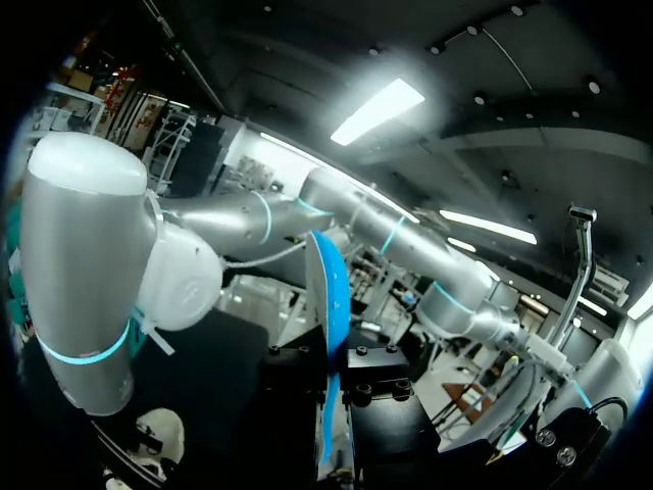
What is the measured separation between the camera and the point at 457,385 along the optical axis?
3.289ft

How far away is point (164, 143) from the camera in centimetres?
259.7

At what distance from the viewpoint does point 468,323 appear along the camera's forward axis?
1.411 ft

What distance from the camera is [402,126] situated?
3038 mm

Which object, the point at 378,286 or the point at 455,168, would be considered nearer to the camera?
the point at 378,286

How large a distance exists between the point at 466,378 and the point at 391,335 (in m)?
2.179

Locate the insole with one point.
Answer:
(329, 305)

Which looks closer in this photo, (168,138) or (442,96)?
(442,96)

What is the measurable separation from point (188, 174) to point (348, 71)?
2.350 metres

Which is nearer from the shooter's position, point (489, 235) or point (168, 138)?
point (168, 138)

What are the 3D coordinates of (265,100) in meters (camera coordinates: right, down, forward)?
(-1.544, -3.487, 3.924)

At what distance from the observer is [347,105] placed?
3.061m

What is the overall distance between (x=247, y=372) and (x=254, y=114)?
19.075ft

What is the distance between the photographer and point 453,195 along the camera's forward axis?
449.1 cm

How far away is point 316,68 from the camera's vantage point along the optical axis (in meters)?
2.277

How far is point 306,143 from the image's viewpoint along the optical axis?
16.283 ft

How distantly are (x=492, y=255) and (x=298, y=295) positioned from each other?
667.6cm

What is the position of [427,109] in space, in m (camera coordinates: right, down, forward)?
(1.285, -1.930, 2.270)
